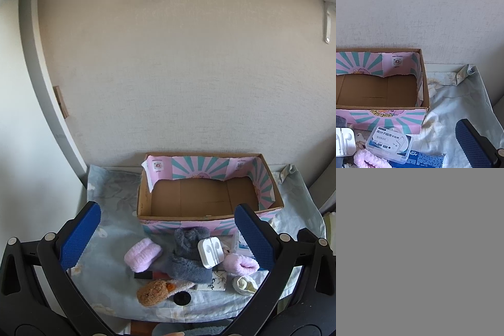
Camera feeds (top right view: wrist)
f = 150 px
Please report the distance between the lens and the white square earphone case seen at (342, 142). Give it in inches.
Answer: 9.5in
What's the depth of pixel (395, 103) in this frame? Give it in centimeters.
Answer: 38.1cm
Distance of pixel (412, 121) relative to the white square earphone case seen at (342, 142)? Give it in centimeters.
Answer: 14.5cm
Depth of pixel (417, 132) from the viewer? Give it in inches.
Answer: 13.3in
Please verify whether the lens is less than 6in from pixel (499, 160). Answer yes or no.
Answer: yes
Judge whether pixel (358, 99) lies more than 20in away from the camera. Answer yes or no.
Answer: no
